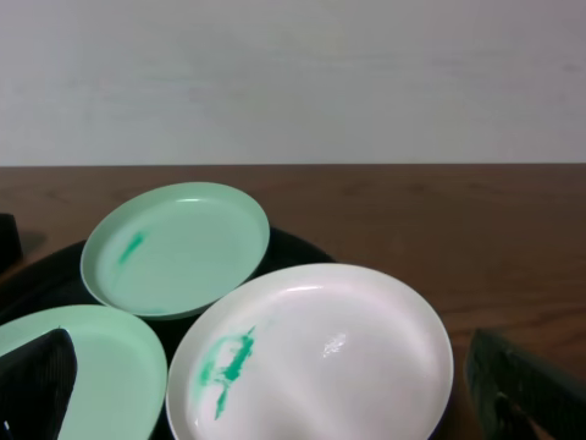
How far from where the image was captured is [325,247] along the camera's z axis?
1.386 feet

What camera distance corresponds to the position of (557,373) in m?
0.075

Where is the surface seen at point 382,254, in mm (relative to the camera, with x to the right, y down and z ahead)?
(90, 35, 409)

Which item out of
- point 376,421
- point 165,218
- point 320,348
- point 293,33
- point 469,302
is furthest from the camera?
point 293,33

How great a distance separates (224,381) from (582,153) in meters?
0.570

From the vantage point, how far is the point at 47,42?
1.781ft

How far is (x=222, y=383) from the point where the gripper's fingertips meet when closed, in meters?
0.196

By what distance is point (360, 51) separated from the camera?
52.3cm

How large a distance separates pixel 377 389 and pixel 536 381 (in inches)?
8.02

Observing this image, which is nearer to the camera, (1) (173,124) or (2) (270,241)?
(2) (270,241)

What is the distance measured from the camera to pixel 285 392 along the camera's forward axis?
26.3cm

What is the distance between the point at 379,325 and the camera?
0.983 ft

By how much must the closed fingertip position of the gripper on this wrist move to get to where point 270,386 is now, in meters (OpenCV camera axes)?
(-0.008, 0.078, 0.173)

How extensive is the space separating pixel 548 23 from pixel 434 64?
0.431ft

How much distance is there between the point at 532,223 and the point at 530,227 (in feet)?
0.035

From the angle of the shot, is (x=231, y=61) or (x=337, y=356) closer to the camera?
(x=337, y=356)

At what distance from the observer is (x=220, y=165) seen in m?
0.622

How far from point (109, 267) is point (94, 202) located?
0.201 metres

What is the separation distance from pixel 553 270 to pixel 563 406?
0.365 meters

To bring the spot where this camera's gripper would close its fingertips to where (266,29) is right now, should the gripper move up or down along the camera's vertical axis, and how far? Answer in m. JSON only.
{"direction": "up", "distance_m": 0.284}

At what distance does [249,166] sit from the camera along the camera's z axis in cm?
61.4

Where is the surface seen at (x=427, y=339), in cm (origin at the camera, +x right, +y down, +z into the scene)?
(9.1, 8.1, 27.7)

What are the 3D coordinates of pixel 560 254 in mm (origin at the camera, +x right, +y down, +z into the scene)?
(258, 34, 400)

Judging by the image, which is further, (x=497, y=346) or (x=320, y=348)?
(x=320, y=348)

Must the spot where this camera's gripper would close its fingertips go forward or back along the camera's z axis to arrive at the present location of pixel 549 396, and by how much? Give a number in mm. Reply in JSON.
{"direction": "back", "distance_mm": 23}

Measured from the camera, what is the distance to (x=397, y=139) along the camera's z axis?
579 mm

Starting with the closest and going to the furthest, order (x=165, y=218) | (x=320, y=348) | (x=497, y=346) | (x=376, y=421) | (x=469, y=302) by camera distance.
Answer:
(x=497, y=346) < (x=376, y=421) < (x=320, y=348) < (x=469, y=302) < (x=165, y=218)
